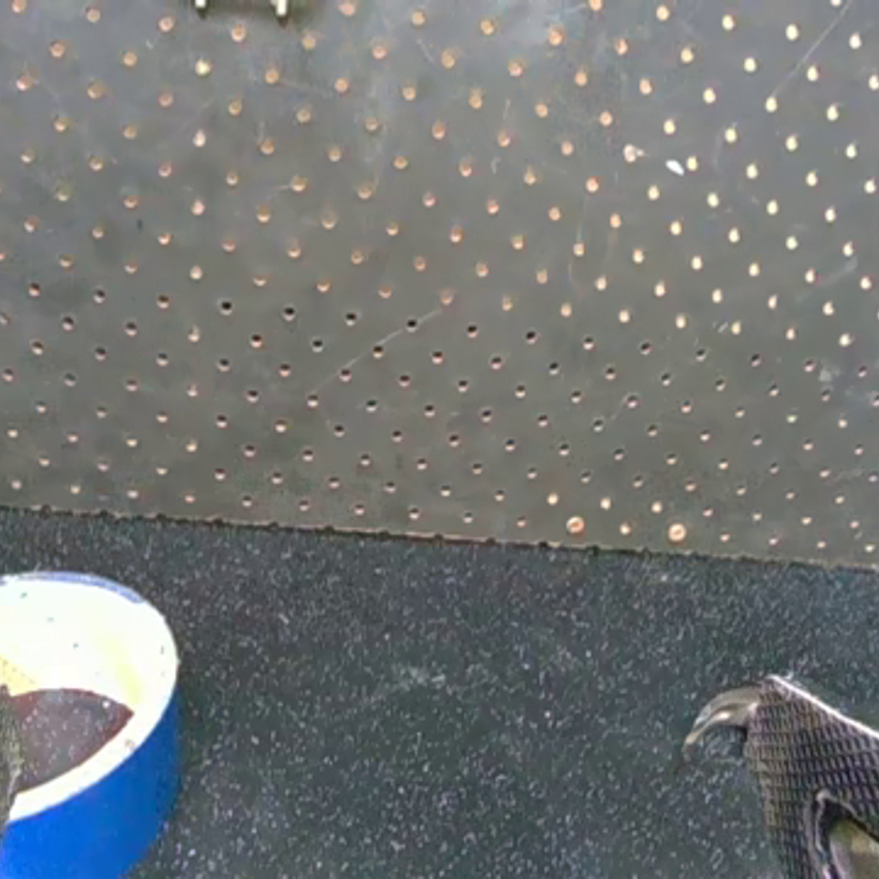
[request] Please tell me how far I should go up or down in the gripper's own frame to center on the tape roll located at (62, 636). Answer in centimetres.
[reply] Move 10.1 cm down.
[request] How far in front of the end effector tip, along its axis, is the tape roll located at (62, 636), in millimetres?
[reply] 122 mm ahead.
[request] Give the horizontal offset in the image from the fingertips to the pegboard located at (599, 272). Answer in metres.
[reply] Probably 0.080 m to the right.
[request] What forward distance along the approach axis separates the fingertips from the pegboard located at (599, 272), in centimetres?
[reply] 24.3 cm in the pointing direction.
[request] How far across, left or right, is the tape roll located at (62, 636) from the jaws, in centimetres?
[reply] Probably 10.7 cm to the left.
